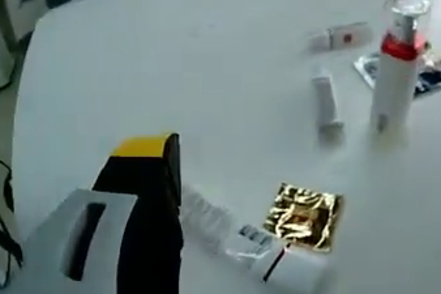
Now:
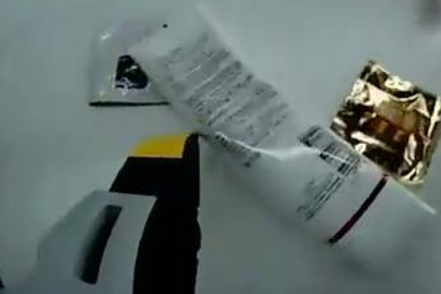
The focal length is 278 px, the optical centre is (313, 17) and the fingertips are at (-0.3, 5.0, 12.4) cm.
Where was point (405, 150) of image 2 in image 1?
[313, 232]
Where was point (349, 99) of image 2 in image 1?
[273, 209]
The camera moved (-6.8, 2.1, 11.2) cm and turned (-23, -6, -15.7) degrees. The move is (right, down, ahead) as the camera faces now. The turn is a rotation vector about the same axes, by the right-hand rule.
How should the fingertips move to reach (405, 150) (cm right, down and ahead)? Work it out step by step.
Match in image 1: (313, 232)
Lens distortion: too large to triangulate
Depth by eye ≈ 13.7 cm
Right of the camera ≈ 5.2 cm
Down from the camera ≈ 7.5 cm
From the fingertips = (right, down, depth) - fingertips = (5.2, 7.5, 13.7) - (-0.3, 5.0, 12.4) = (5.5, 2.5, 1.3) cm
Would the fingertips close on that exact spot? no
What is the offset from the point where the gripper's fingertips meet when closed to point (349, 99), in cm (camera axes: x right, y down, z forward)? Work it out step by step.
Match in image 1: (273, 209)
Lens distortion: too large to triangulate
Depth by eye ≈ 15.5 cm
Right of the camera ≈ 2.1 cm
Down from the camera ≈ 4.8 cm
From the fingertips = (right, down, depth) - fingertips = (2.1, 4.8, 15.5) - (-0.3, 5.0, 12.4) = (2.4, -0.2, 3.1) cm
Would the fingertips close on that exact spot? no
